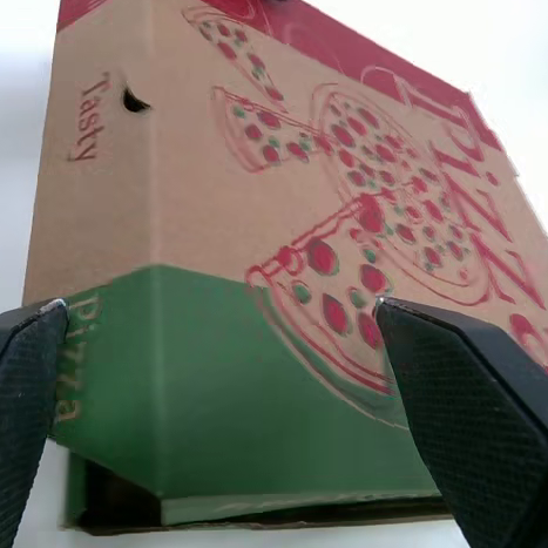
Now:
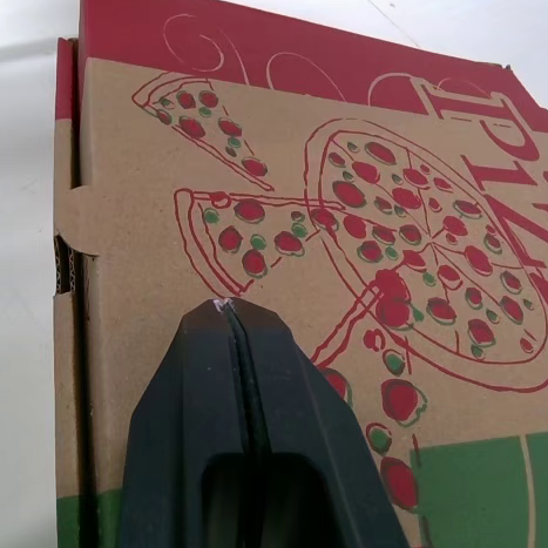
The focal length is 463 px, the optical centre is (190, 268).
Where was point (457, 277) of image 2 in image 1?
[418, 217]
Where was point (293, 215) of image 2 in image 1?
[301, 134]
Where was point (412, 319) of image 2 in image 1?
[385, 232]
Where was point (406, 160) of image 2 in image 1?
[386, 128]
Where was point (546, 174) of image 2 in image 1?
[487, 173]
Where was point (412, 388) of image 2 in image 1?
[382, 275]
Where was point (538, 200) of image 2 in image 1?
[479, 187]
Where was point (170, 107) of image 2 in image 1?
[211, 30]
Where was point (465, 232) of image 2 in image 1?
[426, 190]
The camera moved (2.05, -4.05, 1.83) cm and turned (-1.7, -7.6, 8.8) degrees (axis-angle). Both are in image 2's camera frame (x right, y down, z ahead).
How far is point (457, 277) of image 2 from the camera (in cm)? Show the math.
Same point in image 1: (418, 217)
Lens distortion: small
With the camera's turn undone = (418, 217) rotated by (1.7, 7.6, -8.8) degrees = (488, 156)
Shift in y = 156 - 277 = -121 px
Pixels from centre = 156 - 268 = -112 px
Depth = (focal length * move down - pixels from centre * move ahead) / shift = (463 * (-4.05) - (-112) * 1.83) / (-121) = (-1875.15 - (-204.96)) / (-121) = -1670.19 / (-121) = 13.8 cm
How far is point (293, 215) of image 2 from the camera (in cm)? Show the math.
Same point in image 1: (301, 134)
Lens distortion: small
With the camera's turn undone = (301, 134) rotated by (1.7, 7.6, -8.8) degrees = (345, 92)
Shift in y = 92 - 215 = -123 px
Pixels from centre = 92 - 268 = -176 px
Depth = (focal length * move down - pixels from centre * move ahead) / shift = (463 * (-4.05) - (-176) * 1.83) / (-123) = (-1875.15 - (-322.08)) / (-123) = -1553.07 / (-123) = 12.6 cm
